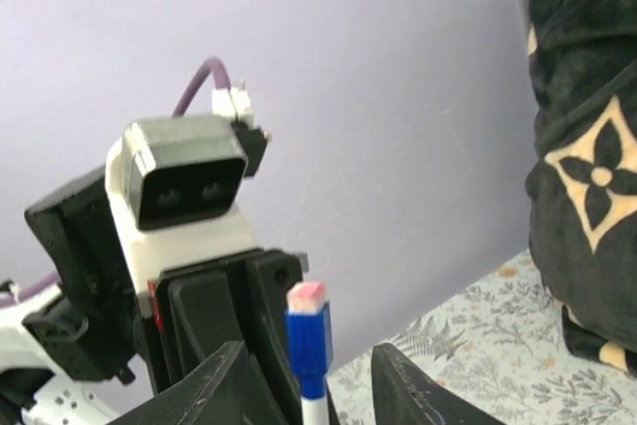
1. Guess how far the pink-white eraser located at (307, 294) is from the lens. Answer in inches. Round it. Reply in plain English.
The camera is 6 in from the pink-white eraser located at (307, 294).
